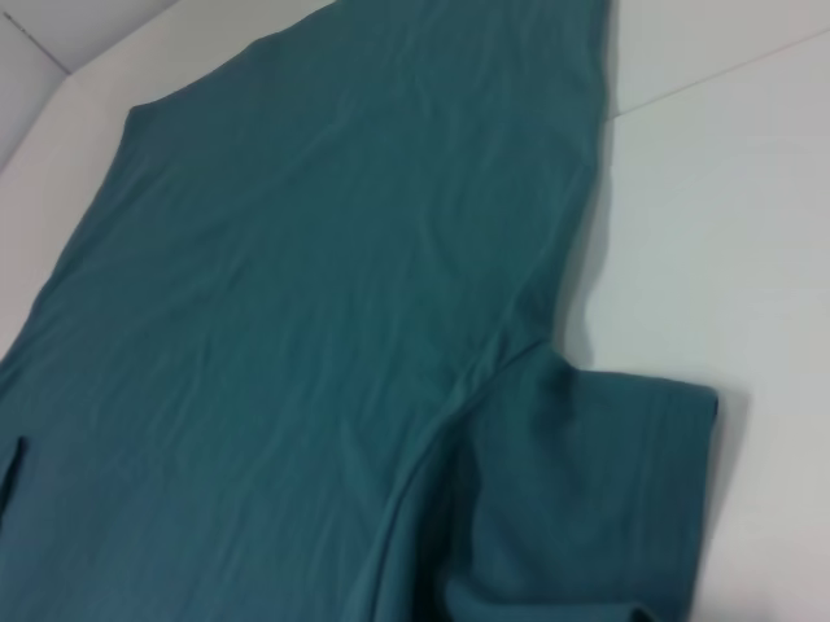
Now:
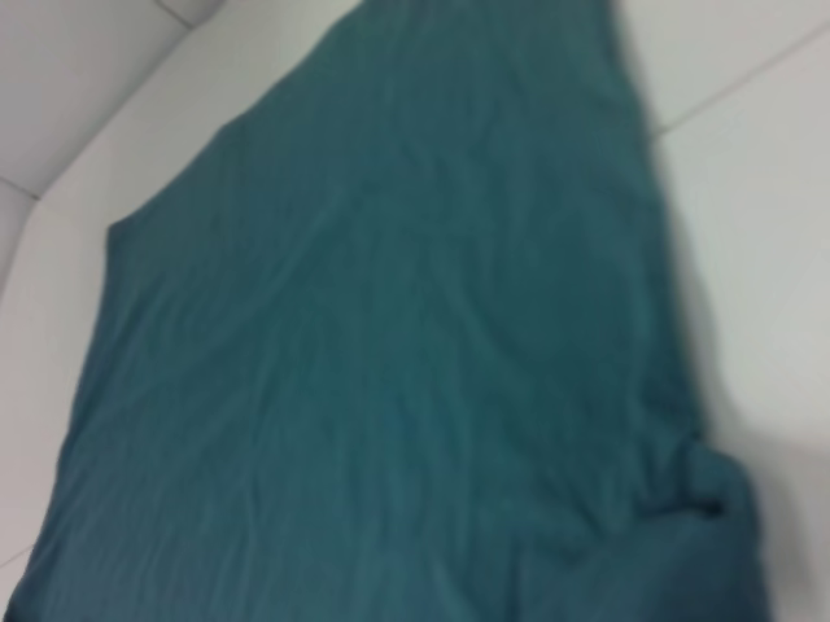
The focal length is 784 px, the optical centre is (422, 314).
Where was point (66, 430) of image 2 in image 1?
[49, 278]
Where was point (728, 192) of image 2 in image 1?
[649, 170]
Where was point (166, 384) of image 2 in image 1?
[150, 251]
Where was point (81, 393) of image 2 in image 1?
[70, 247]
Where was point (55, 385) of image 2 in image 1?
[48, 238]
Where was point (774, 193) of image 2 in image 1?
[682, 177]
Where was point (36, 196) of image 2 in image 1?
[69, 71]
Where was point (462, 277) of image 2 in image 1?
[425, 203]
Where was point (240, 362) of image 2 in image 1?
[220, 242]
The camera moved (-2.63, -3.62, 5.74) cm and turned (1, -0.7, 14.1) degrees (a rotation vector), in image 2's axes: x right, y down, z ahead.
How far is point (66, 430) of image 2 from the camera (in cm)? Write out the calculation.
In image 1: (49, 278)
Lens distortion: small
With the camera's turn undone = (49, 278) rotated by (-1, 0.7, -14.1) degrees = (65, 382)
Disparity in y = 382 - 430 = -48 px
Pixels from centre = 382 - 314 = 68 px
Depth = (focal length * move down - pixels from centre * move ahead) / disparity = (784 * (-3.62) - 68 * 5.74) / (-48) = (-2838.08 - 390.32) / (-48) = -3228.4 / (-48) = 67.3 cm
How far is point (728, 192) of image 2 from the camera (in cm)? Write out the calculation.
In image 1: (649, 170)
Lens distortion: small
With the camera's turn undone = (649, 170) rotated by (-1, 0.7, -14.1) degrees = (618, 131)
Disparity in x = 618 - 728 = -110 px
Pixels from centre = 618 - 422 = 196 px
Depth = (focal length * move right - pixels from centre * move ahead) / disparity = (784 * (-2.63) - 196 * 5.74) / (-110) = (-2061.92 - 1125.04) / (-110) = -3186.96 / (-110) = 29.0 cm
